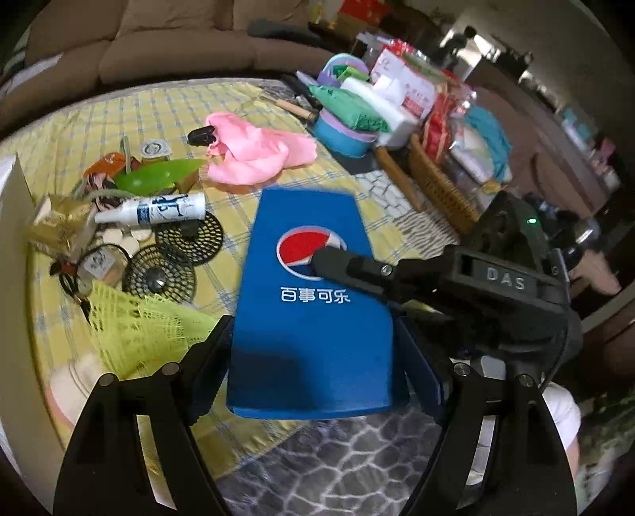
Kindly provide the distance between pixel [238, 111] and pixel [212, 375].
[1] 22cm
[2] 69cm
[3] 12cm
[4] 39cm
4
Find the depth of pixel [372, 357].
[1] 31cm
[2] 18cm
[3] 6cm
[4] 10cm
4
How far off is pixel [212, 375] from whoever took this picture?
[1] 8cm
[2] 12cm
[3] 5cm
[4] 17cm
1
